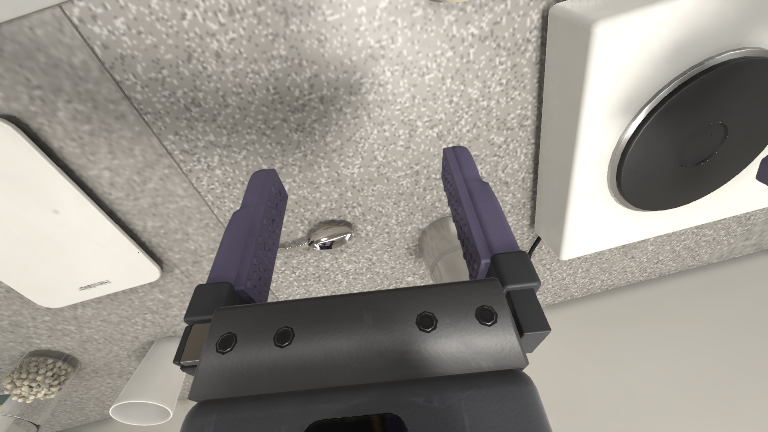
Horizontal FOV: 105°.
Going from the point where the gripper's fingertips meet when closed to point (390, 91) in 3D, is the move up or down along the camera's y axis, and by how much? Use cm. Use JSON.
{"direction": "up", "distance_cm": 10.7}

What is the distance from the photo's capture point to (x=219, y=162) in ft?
1.057

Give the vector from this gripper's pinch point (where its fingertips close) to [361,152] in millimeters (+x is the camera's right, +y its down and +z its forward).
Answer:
(-16, -53, 206)

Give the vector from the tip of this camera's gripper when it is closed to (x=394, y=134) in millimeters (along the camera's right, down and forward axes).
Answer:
(21, -71, 199)

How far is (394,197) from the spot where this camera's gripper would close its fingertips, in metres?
0.247

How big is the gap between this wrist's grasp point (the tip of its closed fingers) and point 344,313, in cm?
7.3

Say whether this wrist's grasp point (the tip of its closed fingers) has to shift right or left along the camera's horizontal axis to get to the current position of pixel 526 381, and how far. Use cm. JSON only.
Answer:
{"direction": "right", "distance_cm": 3.6}

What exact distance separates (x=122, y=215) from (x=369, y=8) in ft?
1.152

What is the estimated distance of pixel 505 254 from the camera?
0.275 ft

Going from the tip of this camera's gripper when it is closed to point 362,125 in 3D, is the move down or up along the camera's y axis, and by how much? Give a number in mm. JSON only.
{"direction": "up", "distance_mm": 78}

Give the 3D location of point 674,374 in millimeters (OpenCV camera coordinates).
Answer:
(416, 227, 427)

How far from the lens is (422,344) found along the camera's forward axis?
62mm

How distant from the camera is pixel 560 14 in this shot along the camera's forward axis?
0.254 metres

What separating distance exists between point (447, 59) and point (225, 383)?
31.0 cm

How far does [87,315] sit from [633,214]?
72.7 centimetres

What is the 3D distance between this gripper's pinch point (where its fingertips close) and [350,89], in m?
0.199

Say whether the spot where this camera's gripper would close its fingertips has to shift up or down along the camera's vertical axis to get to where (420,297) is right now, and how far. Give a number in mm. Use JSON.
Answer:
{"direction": "down", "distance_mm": 37}

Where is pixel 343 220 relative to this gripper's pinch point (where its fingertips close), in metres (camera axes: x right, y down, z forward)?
(-0.043, 0.025, 0.257)

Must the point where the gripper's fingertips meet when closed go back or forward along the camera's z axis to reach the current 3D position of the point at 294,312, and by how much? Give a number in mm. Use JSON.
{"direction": "back", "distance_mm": 59}

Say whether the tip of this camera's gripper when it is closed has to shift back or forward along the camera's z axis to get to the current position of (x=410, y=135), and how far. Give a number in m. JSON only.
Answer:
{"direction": "forward", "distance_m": 0.201}
